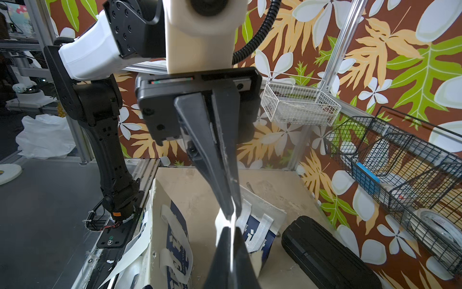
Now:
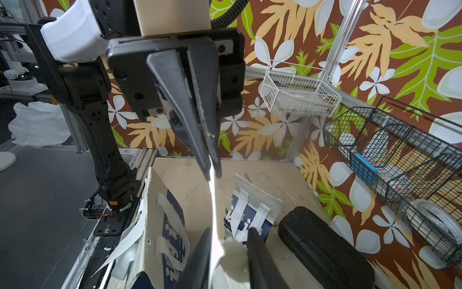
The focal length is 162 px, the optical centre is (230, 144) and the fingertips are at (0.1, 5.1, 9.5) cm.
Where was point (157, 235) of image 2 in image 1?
[161, 248]
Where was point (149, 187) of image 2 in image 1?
[154, 199]
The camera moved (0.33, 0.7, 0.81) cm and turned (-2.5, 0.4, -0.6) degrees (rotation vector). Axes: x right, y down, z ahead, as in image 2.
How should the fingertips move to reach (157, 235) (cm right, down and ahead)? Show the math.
Match in image 1: (161, 248)
Lens distortion: small
Without the rotation = (161, 248) rotated by (2.5, -0.4, 0.6) degrees = (160, 238)
Shift in x = 160 - 157 = 3 px, too small to triangulate
Depth by eye ≈ 28.7 cm
Right of the camera ≈ -12.9 cm
Down from the camera ≈ 15.2 cm
Offset = (right, down, depth) - fingertips = (-12.9, 15.2, 28.7) - (0.1, 5.1, 9.5) = (-13.0, 10.1, 19.2) cm
Between the fingers? no
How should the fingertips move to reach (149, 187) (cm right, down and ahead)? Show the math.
Match in image 1: (154, 199)
Lens distortion: small
Without the rotation = (154, 199) rotated by (2.5, -0.4, 0.6) degrees = (153, 191)
Shift in x = 153 - 149 = 4 px, too small to triangulate
Depth by eye ≈ 31.2 cm
Right of the camera ≈ -15.5 cm
Down from the camera ≈ 7.7 cm
Offset = (right, down, depth) - fingertips = (-15.5, 7.7, 31.2) - (0.1, 5.1, 9.5) = (-15.6, 2.6, 21.7) cm
Between the fingers? no
